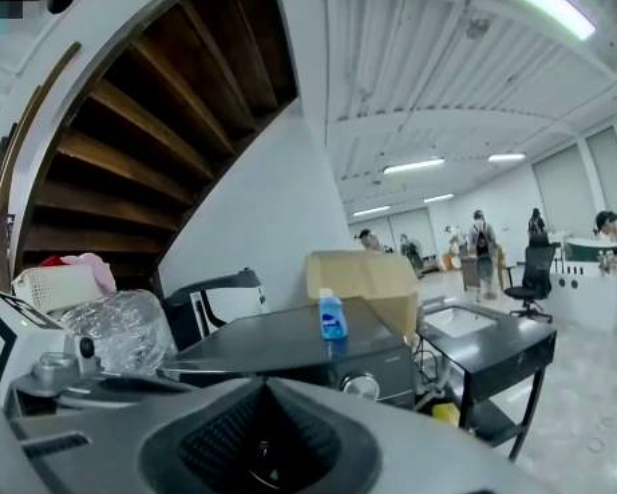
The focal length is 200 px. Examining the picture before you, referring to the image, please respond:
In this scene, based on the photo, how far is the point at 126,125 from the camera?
2.332ft

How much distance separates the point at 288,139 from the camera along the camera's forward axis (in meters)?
1.702

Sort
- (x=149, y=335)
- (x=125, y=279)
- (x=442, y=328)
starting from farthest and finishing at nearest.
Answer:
(x=125, y=279) > (x=442, y=328) > (x=149, y=335)

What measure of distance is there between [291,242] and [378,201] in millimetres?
3932

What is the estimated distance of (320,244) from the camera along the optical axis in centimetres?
180.0

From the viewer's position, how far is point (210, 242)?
157.9cm

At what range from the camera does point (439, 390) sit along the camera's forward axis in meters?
0.901

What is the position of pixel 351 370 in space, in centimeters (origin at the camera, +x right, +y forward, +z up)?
(7.6, 29.5, -19.7)

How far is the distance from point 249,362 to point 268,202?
1465 millimetres

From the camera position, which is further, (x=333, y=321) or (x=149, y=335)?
(x=149, y=335)

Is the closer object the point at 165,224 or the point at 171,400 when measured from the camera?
the point at 171,400

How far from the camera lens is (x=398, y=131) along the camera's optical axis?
8.712ft

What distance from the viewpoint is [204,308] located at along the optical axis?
1.081 meters

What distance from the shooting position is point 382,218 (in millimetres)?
5252

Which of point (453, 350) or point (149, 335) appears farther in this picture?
point (453, 350)

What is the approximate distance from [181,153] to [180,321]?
3.634 ft

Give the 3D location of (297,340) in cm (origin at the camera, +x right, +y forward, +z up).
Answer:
(-2.0, 43.6, -21.6)

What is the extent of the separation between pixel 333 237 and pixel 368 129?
1626 mm

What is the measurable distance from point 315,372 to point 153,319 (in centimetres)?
63.7

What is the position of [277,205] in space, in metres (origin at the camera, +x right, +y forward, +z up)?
(-0.249, 1.681, 0.349)

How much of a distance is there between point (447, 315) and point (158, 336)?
5.155 ft

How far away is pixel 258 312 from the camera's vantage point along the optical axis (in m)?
1.190

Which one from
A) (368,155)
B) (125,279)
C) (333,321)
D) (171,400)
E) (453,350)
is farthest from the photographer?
(368,155)
